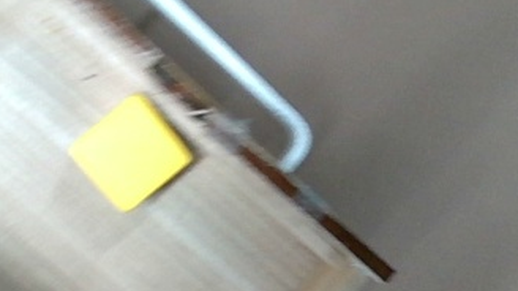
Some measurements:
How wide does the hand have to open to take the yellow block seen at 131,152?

5.8 centimeters or so.

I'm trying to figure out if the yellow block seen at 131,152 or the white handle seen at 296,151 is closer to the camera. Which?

It looks like the yellow block is nearer.

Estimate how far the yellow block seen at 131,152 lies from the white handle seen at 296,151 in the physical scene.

Estimated: 12.3 centimeters.

